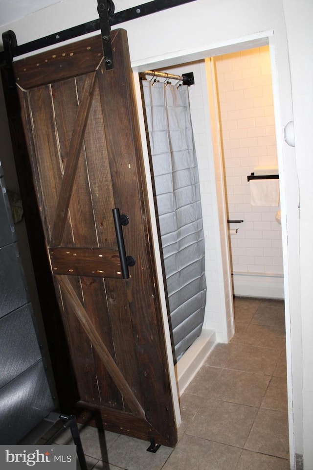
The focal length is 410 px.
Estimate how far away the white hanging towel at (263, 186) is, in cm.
397.3
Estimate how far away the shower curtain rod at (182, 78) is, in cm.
294.1
